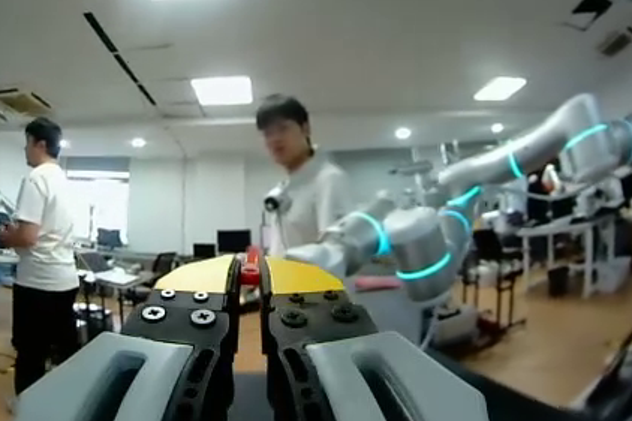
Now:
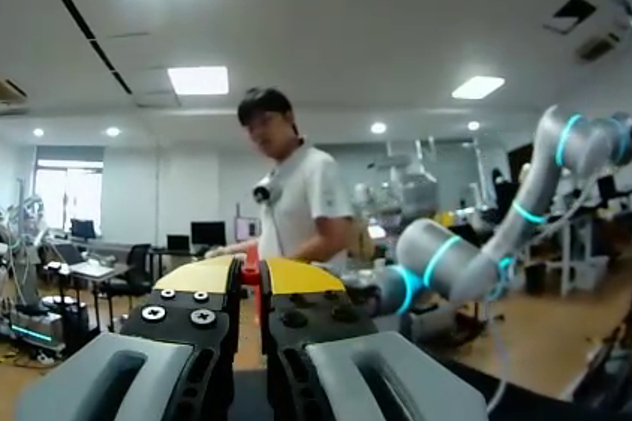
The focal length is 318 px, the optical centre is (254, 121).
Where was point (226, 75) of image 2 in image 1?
[250, 85]
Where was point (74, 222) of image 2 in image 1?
[100, 231]
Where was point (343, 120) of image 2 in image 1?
[367, 125]
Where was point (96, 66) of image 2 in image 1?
[120, 78]
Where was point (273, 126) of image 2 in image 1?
[289, 134]
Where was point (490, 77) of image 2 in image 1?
[512, 77]
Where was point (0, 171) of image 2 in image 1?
[27, 182]
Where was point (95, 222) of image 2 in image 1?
[121, 231]
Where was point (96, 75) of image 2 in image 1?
[120, 87]
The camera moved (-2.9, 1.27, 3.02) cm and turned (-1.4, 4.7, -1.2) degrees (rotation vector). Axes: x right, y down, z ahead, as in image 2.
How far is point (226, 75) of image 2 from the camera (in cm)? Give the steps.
Same point in image 1: (250, 85)
Lens distortion: small
Corrected for the turn = (250, 85) rotated by (1.4, -4.7, 1.2) degrees = (225, 77)
Shift in y = 77 − 75 = 2 px, too small to triangulate
Estimated depth ≈ 326.8 cm
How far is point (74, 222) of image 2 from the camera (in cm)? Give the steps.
Same point in image 1: (100, 231)
Lens distortion: too large to triangulate
Estimated depth ≈ 479.0 cm
